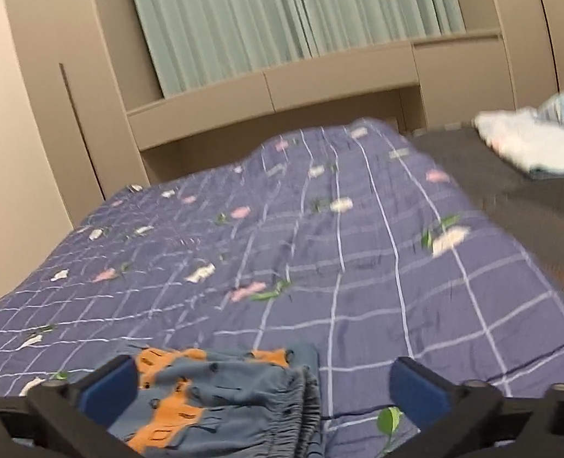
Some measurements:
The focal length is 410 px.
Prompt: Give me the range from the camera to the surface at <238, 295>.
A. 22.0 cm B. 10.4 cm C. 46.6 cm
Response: C. 46.6 cm

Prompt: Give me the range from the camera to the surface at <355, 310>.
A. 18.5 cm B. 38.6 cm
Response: B. 38.6 cm

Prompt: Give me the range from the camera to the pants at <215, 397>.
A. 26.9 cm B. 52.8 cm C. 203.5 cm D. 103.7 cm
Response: A. 26.9 cm

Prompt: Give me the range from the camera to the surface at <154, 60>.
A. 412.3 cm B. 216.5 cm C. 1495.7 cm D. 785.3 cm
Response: B. 216.5 cm

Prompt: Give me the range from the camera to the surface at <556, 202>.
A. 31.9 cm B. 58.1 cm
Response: B. 58.1 cm

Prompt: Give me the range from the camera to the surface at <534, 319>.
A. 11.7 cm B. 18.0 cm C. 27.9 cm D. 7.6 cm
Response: C. 27.9 cm

